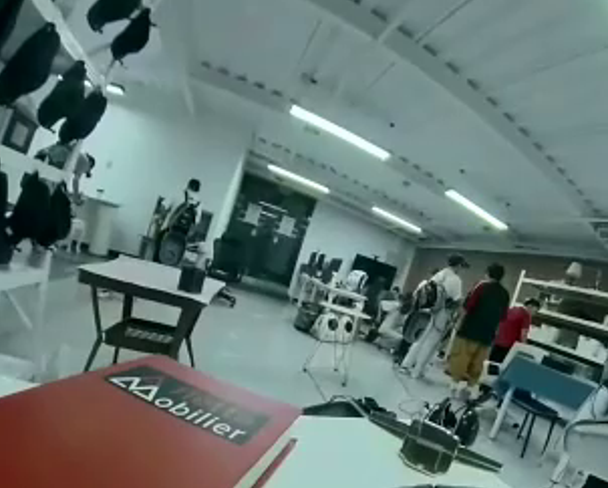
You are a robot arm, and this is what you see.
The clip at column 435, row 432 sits 0.8 ft from the camera.
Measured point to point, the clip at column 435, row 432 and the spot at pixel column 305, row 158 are 17.8 ft apart.
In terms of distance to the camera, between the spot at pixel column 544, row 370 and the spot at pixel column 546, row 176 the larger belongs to the spot at pixel column 546, row 176.
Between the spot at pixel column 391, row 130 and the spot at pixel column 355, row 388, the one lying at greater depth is the spot at pixel column 391, row 130.
